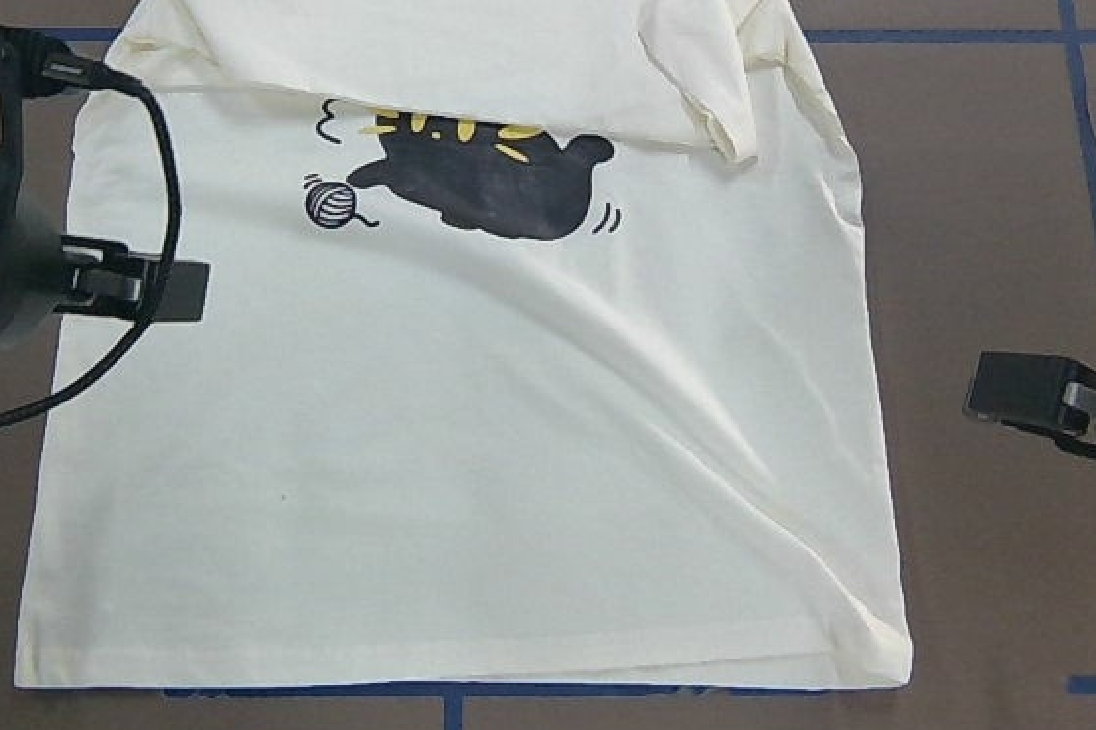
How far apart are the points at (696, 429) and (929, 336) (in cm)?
15.5
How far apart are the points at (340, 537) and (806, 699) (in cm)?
27.3
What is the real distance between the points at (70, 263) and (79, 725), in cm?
30.9
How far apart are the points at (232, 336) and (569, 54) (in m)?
0.278
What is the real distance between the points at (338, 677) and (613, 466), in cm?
19.2
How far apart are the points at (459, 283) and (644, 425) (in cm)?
13.9
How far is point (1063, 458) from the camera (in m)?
0.804
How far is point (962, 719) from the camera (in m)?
0.756
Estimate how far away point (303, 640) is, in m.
0.764
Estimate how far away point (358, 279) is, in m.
0.841
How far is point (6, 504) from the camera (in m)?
0.790
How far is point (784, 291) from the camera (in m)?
0.836
